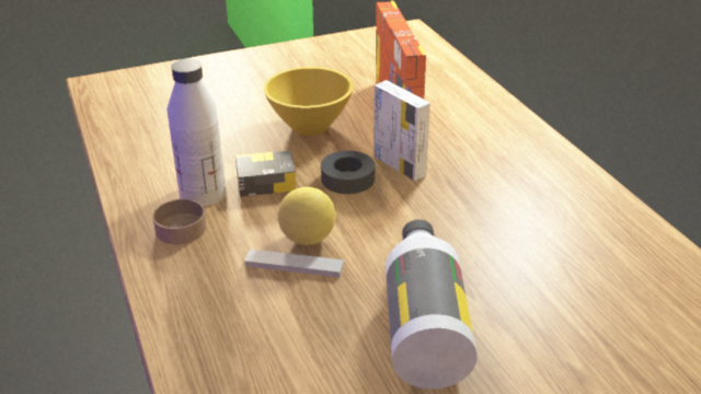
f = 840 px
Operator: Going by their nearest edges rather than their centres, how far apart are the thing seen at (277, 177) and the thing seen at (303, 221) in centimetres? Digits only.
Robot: 6
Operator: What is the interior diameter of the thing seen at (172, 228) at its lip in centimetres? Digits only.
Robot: 5
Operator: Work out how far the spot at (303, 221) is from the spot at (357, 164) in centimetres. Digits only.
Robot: 16
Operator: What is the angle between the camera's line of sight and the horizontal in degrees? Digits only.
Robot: 34
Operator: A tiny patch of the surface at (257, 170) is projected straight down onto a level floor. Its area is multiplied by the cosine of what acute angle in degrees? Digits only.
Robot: 2
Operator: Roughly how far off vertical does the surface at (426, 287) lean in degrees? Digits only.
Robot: 84
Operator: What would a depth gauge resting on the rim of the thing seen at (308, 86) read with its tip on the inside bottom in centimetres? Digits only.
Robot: 5
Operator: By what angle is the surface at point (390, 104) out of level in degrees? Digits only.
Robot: 90
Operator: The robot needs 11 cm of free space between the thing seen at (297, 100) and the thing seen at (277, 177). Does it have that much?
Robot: no
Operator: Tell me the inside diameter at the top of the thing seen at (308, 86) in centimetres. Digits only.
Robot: 10
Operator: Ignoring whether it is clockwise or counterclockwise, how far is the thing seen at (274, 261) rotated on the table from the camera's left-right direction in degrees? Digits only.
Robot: 11
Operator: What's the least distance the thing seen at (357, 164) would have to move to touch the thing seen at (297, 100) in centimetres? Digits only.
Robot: 5
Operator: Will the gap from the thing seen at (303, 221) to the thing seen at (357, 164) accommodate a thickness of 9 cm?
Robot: no
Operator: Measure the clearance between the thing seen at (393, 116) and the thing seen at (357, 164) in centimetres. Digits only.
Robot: 2
